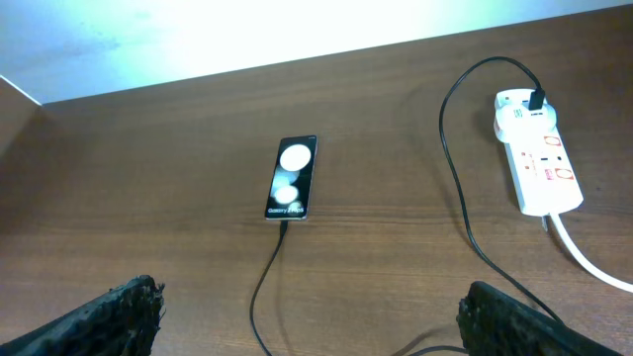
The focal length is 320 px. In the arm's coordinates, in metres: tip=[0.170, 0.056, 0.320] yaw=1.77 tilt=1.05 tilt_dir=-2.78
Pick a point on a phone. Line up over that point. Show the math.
Phone: pixel (289, 193)
Spot straight below the gripper: below the picture
Error right in the picture ≈ -0.135 m
Error up in the picture ≈ 0.252 m
Picture right, in the arm's axes = (cos(yaw), sin(yaw)) = (cos(1.77), sin(1.77)) = (-0.198, 0.980)
Picture up, in the arm's axes = (-sin(yaw), cos(yaw)) = (-0.980, -0.198)
Move = error right · picture right + error up · picture up = -0.135 · (-0.198, 0.980) + 0.252 · (-0.980, -0.198) = (-0.220, -0.182) m
Target = tip + move = (0.170, 0.056) + (-0.220, -0.182) = (-0.050, -0.126) m
Length of the move = √((-0.220)² + (-0.182)²) = 0.286 m
Lined up before moving (within 0.02 m)? 0.286 ≥ 0.02, so no
